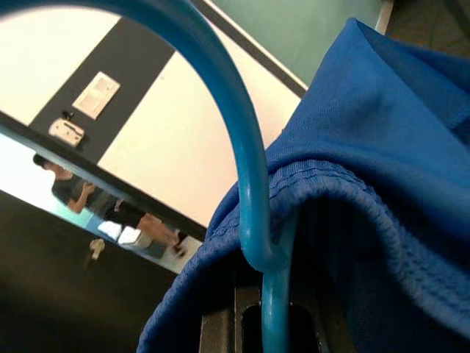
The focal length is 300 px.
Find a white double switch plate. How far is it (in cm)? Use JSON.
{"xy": [92, 101], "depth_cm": 97.2}
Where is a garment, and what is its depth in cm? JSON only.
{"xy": [387, 121], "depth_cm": 10.9}
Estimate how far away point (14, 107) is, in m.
0.878
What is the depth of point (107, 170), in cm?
95.4
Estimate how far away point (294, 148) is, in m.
0.079
